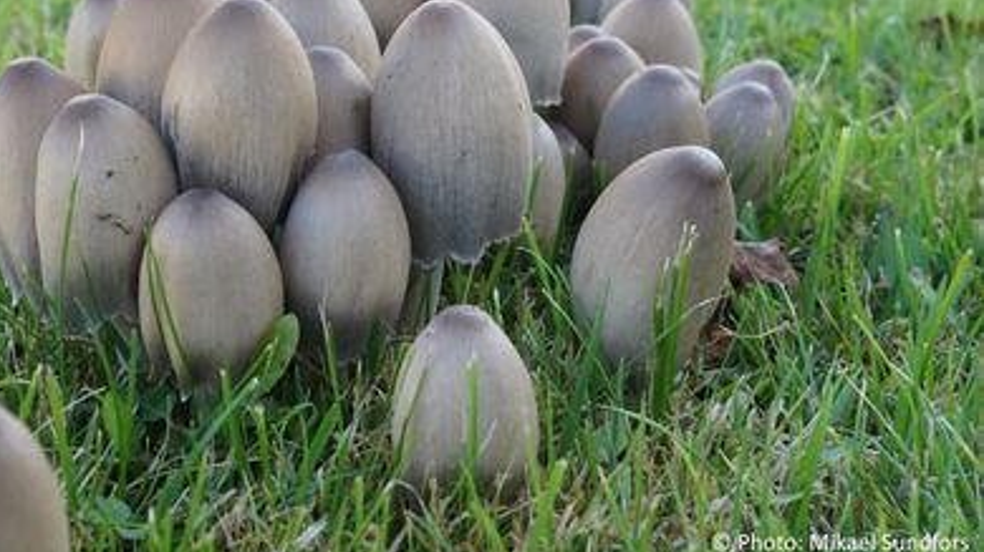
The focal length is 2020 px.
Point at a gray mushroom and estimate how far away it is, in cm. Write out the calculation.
Location: (452, 132)
Edge pixels: (440, 1), (465, 260)
Apparent span = sqrt((465 - 440)^2 + (260 - 1)^2) = 260 px
True span: about 6.6 cm
Distance from the camera = focal length * true span / apparent span = 2020 * 6.6 / 260 = 51.3 cm
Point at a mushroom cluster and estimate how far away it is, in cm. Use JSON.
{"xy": [377, 144], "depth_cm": 51.3}
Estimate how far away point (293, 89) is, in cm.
49.4
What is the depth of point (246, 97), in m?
0.491
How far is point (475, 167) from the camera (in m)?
0.506
